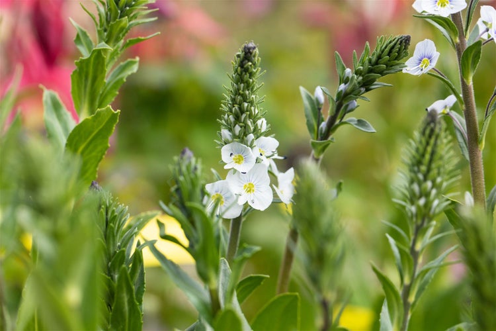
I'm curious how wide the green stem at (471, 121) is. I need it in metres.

About 0.003m

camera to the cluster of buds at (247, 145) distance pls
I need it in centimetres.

About 20.2cm

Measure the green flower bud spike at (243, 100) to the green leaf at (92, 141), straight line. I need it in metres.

About 0.048m

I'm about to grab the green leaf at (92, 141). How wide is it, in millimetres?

About 11mm

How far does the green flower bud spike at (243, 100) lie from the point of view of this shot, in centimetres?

About 20.1cm

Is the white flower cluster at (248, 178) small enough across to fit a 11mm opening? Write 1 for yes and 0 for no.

0

